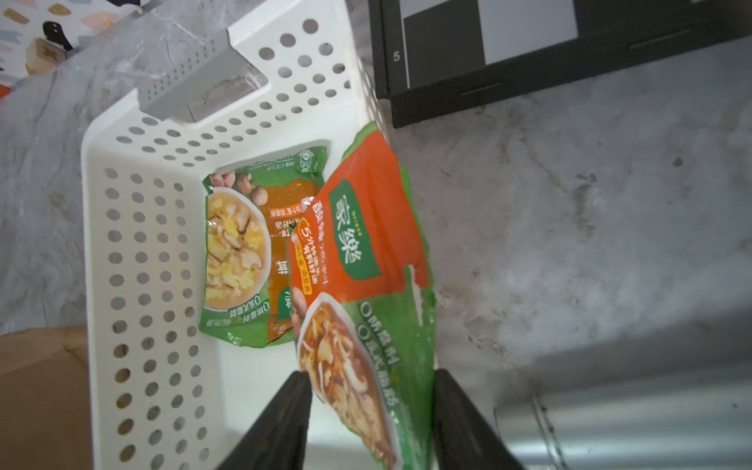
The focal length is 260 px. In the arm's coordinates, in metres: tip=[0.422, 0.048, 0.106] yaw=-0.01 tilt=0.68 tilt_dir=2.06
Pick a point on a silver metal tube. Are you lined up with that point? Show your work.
Silver metal tube: at (672, 422)
Going straight down, the gripper lands at: (419, 330)
Offset right in the picture ≈ 0.112 m
Offset up in the picture ≈ -0.021 m
Picture right, in the arm's axes = (cos(yaw), sin(yaw)) = (cos(-0.01), sin(-0.01)) = (1.000, -0.010)
Picture up, in the arm's axes = (-sin(yaw), cos(yaw)) = (0.010, 1.000)
Move = offset right × picture right + offset up × picture up = 0.112 × (1.000, -0.010) + (-0.021) × (0.010, 1.000) = (0.112, -0.022) m
Target = tip + move = (0.422, 0.048) + (0.112, -0.022) = (0.534, 0.026) m
Distance to move = √(0.112² + (-0.022)²) = 0.114 m
Lined up (within 0.02 m)? 0.114 ≥ 0.02, so no
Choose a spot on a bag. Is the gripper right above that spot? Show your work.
Bag: at (259, 196)
Going straight down, the gripper lands at: (419, 330)
Offset right in the picture ≈ -0.125 m
Offset up in the picture ≈ 0.092 m
Picture right, in the arm's axes = (cos(yaw), sin(yaw)) = (cos(-0.01), sin(-0.01)) = (1.000, -0.010)
Picture up, in the arm's axes = (-sin(yaw), cos(yaw)) = (0.010, 1.000)
Move = offset right × picture right + offset up × picture up = -0.125 × (1.000, -0.010) + 0.092 × (0.010, 1.000) = (-0.124, 0.093) m
Target = tip + move = (0.422, 0.048) + (-0.124, 0.093) = (0.298, 0.141) m
Distance to move = √((-0.124)² + 0.093²) = 0.155 m
Lined up (within 0.02 m)? 0.155 ≥ 0.02, so no
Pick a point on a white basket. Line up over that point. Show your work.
White basket: at (197, 404)
Going straight down, the gripper lands at: (419, 330)
Offset right in the picture ≈ -0.176 m
Offset up in the picture ≈ -0.064 m
Picture right, in the arm's axes = (cos(yaw), sin(yaw)) = (cos(-0.01), sin(-0.01)) = (1.000, -0.010)
Picture up, in the arm's axes = (-sin(yaw), cos(yaw)) = (0.010, 1.000)
Move = offset right × picture right + offset up × picture up = -0.176 × (1.000, -0.010) + (-0.064) × (0.010, 1.000) = (-0.177, -0.062) m
Target = tip + move = (0.422, 0.048) + (-0.177, -0.062) = (0.245, -0.014) m
Distance to move = √((-0.177)² + (-0.062)²) = 0.188 m
Already lined up (within 0.02 m)? 0.188 ≥ 0.02, so no
